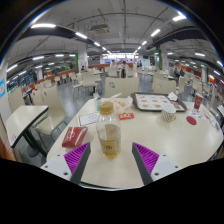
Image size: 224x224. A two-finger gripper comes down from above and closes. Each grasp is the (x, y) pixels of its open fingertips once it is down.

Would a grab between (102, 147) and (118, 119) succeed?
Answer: No

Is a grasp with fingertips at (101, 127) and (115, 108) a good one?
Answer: Yes

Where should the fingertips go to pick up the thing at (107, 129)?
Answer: [[93, 119], [121, 116]]

